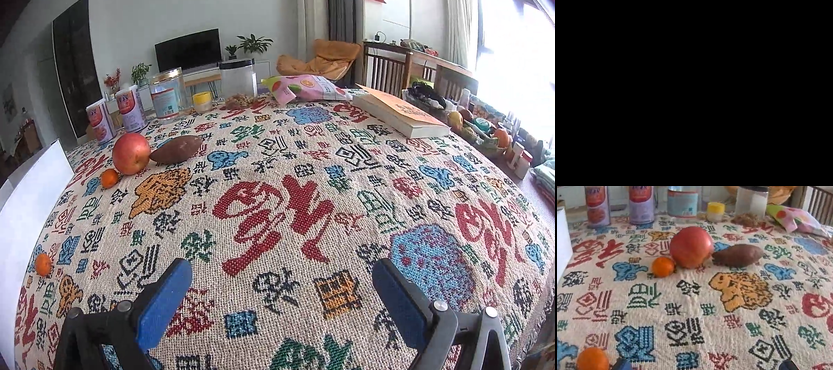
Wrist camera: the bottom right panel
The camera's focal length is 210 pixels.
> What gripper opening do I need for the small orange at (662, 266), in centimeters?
3.7cm
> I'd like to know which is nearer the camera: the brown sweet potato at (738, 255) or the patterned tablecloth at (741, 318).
the patterned tablecloth
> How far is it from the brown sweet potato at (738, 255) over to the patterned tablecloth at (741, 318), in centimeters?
12.6cm
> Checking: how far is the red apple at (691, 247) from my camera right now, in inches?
11.8in
